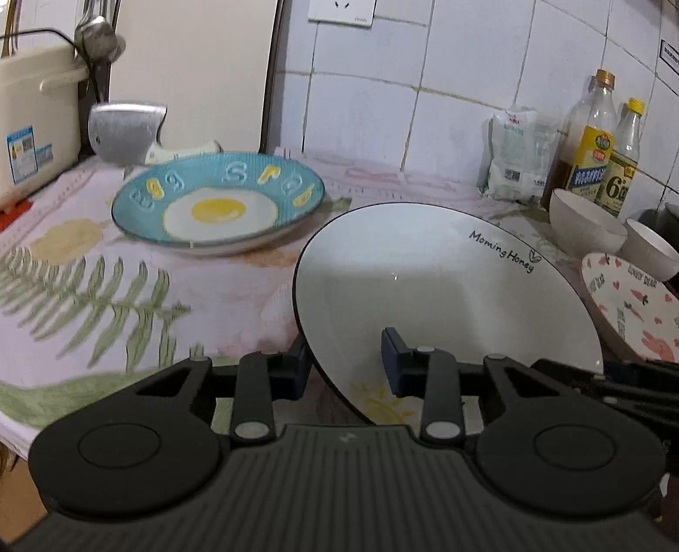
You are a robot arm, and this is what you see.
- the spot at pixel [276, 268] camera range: 24.4 cm
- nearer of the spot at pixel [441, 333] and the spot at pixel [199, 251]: the spot at pixel [441, 333]
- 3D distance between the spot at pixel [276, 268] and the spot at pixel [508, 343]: 17.4 cm
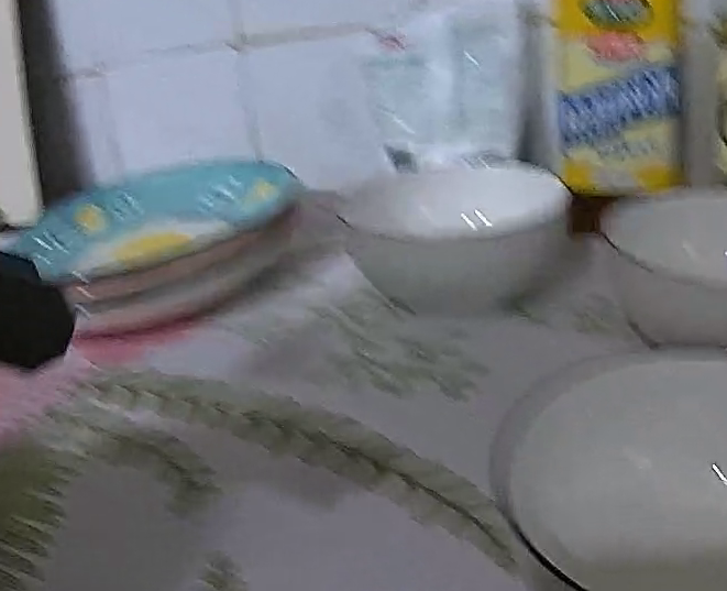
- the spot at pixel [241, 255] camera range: 45.8 cm
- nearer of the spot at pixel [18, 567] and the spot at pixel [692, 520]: the spot at pixel [692, 520]
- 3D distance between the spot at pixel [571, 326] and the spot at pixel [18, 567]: 28.0 cm
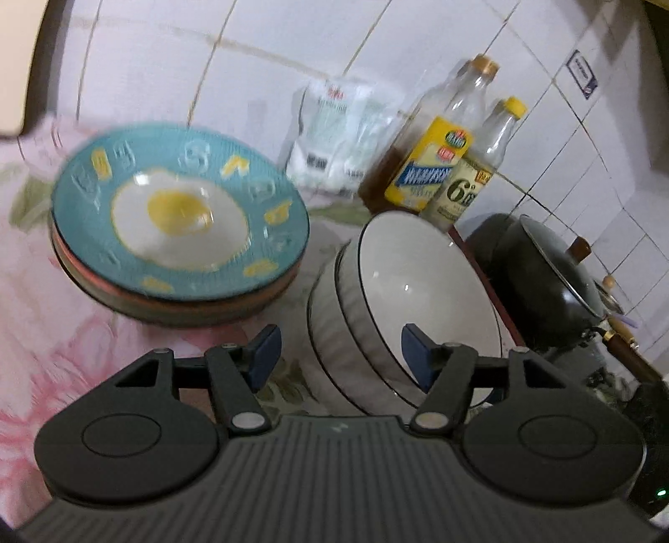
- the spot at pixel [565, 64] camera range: 33.7 cm
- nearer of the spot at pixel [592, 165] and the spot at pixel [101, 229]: the spot at pixel [101, 229]
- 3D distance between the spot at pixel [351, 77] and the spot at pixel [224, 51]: 15.1 cm
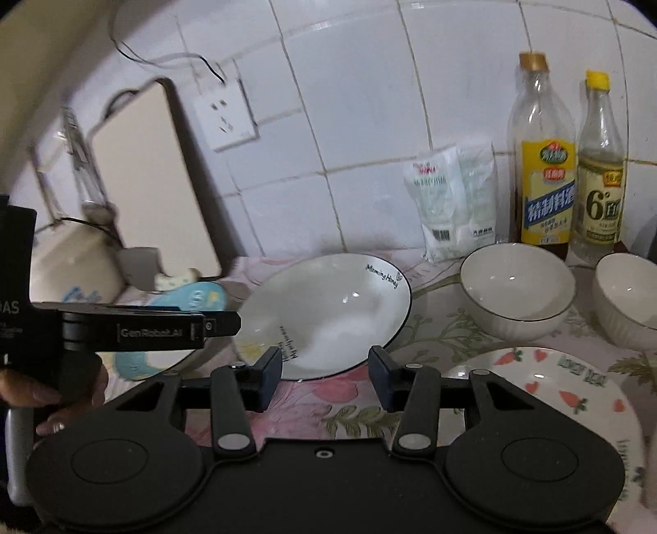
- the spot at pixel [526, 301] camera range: 28.0 cm
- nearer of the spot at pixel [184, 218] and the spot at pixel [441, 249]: the spot at pixel [441, 249]
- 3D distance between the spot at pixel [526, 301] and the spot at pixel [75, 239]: 77.1 cm
